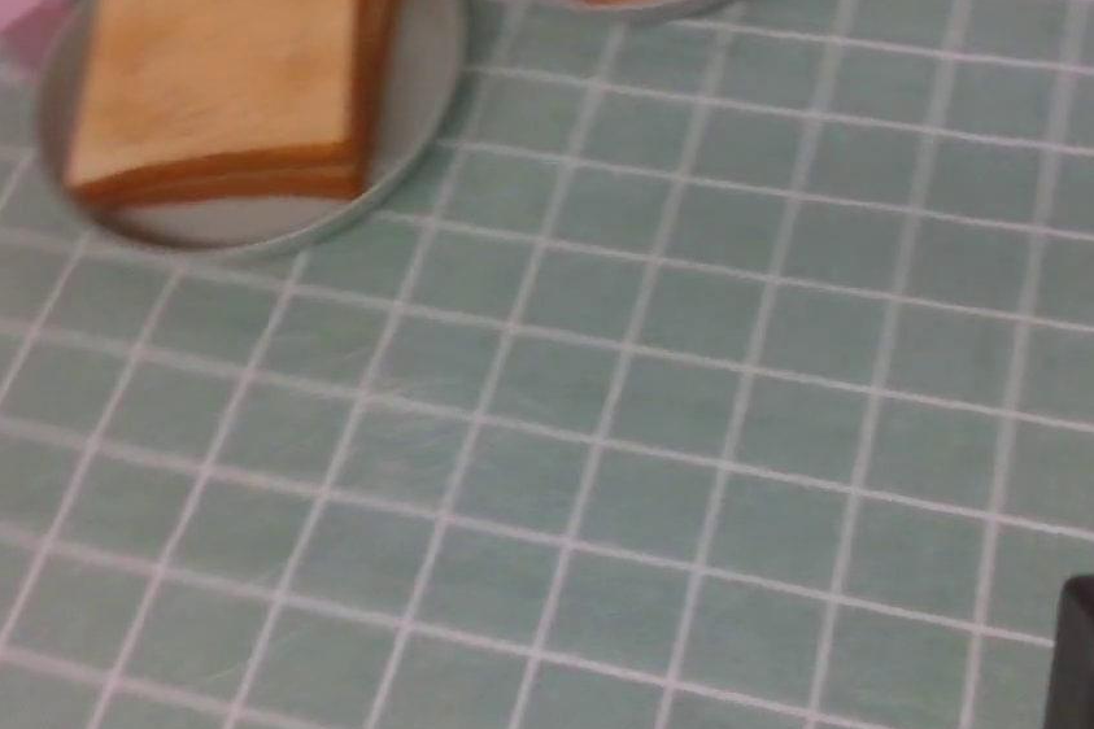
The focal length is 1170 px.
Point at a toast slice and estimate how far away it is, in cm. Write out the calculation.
Location: (223, 104)
Endpoints: (88, 63), (383, 51)
Apparent span = √((383 − 88)² + (63 − 51)²) = 295 px
Actual span ≈ 12.2 cm
Distance from the camera = focal length × actual span ÷ apparent span = 1170 × 12.2 ÷ 295 = 48.4 cm
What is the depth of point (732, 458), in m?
0.431
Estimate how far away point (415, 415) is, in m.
0.453
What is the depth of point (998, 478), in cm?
41.6
